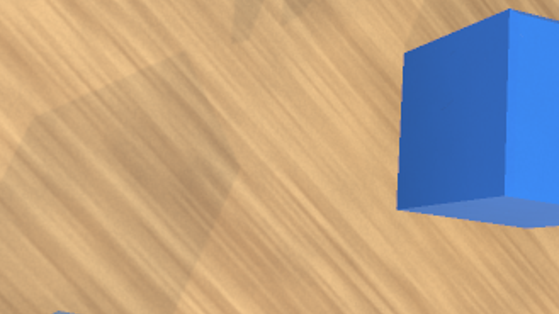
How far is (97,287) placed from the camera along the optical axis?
19.2 centimetres

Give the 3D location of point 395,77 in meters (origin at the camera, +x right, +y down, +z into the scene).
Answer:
(0.032, -0.022, 0.239)

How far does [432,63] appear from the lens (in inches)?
8.91

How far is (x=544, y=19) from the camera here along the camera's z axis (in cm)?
20.5

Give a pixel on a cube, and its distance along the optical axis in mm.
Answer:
[527,124], 198 mm

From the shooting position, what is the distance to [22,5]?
0.193 meters

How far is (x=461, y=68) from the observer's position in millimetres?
215

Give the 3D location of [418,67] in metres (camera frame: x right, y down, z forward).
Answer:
(0.037, -0.024, 0.232)

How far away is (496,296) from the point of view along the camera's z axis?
0.244 metres

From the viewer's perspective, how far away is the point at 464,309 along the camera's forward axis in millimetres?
239

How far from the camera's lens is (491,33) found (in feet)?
0.679
